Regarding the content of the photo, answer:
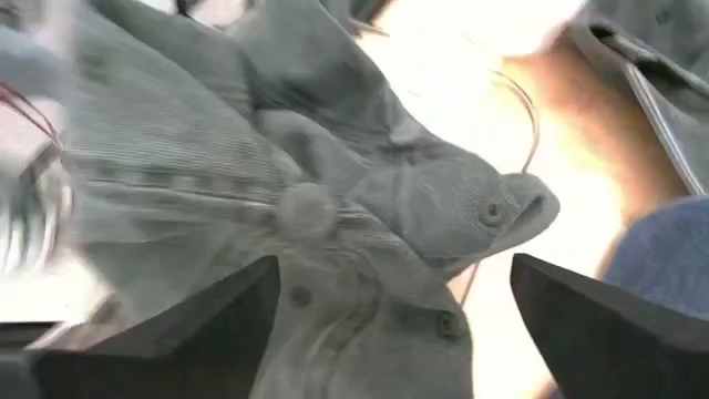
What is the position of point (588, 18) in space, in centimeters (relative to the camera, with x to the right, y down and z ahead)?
(16.4, -13.2, 25.2)

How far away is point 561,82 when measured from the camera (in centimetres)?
27.7

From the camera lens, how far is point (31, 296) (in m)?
0.252

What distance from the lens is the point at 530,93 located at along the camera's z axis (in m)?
0.276

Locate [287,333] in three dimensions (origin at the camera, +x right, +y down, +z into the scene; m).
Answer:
(-0.021, 0.040, 0.110)

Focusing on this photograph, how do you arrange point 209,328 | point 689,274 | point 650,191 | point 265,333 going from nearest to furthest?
point 209,328 < point 265,333 < point 689,274 < point 650,191

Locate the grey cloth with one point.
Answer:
[331,211]

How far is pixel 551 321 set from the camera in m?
0.086

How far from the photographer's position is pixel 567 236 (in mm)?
241

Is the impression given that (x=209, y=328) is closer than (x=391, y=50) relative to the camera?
Yes

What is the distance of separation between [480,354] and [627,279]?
10.0cm

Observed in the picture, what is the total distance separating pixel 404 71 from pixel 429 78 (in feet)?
0.067

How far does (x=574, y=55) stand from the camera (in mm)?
283

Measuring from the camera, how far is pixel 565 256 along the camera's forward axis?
23.7cm

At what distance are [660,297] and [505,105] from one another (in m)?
0.159

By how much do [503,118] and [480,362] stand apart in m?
0.175

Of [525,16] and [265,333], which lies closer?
[265,333]

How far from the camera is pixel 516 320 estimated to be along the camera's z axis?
229 millimetres
